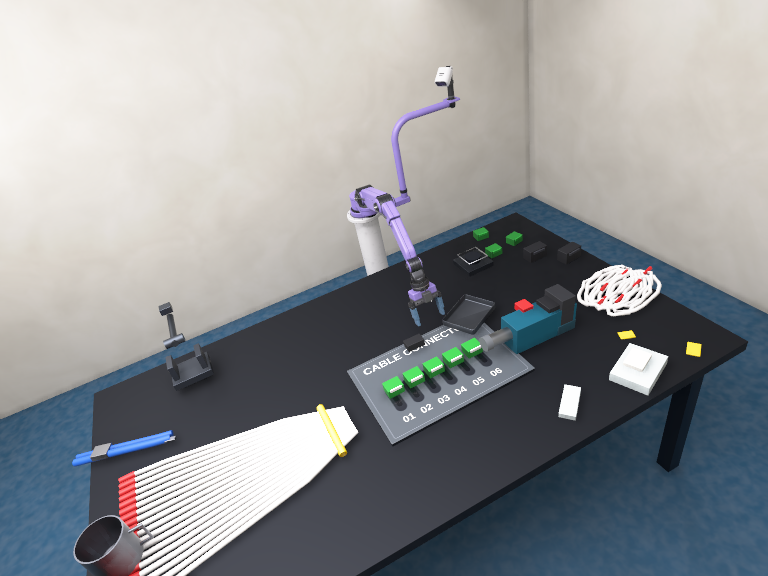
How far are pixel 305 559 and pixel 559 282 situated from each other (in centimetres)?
138.8

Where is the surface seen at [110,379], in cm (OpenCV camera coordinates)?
(-179.2, 59.9, 323.9)

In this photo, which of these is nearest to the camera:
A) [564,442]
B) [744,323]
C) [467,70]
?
[564,442]

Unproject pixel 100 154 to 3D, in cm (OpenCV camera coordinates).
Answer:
(-153.1, -72.1, 267.1)

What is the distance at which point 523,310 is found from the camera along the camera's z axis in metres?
1.74

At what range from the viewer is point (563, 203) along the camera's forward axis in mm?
3816

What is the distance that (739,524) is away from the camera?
6.114 feet

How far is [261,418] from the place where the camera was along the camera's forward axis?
5.697ft

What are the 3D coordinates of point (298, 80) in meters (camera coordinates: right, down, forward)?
(-0.506, -1.229, 2.928)

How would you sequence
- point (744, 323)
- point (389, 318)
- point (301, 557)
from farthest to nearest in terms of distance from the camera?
point (744, 323)
point (389, 318)
point (301, 557)

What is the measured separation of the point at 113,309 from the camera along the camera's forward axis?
3101mm

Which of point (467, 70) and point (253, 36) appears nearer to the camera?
point (253, 36)

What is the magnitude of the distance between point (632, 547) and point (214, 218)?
2.75 meters

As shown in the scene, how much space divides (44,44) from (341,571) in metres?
2.65

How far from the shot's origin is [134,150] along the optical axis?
2.73 meters

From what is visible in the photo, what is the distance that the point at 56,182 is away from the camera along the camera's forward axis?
264.4 cm

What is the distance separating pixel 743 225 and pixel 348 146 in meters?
2.30

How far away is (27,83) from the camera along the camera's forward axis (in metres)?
2.40

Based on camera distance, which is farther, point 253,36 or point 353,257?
point 353,257

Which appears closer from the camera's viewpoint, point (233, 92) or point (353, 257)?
point (233, 92)

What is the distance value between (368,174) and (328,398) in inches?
80.40

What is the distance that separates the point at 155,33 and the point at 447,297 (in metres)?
2.01

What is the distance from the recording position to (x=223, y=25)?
2633 millimetres
